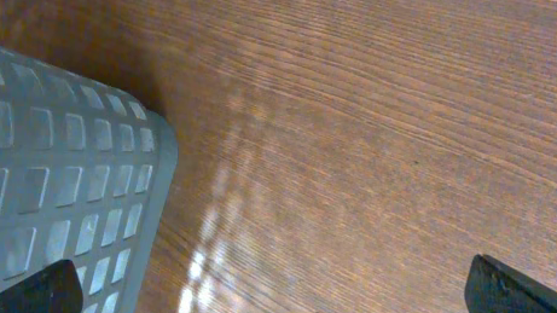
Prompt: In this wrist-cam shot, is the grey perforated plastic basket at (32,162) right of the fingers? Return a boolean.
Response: False

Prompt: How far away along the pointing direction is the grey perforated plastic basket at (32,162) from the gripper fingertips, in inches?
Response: Something like 4.0in.

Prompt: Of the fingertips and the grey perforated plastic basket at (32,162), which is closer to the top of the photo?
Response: The grey perforated plastic basket at (32,162) is closer to the top edge than the fingertips.

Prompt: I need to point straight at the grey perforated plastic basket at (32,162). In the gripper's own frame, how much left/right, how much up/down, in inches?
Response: It's 4.9in to the left and 1.0in down.

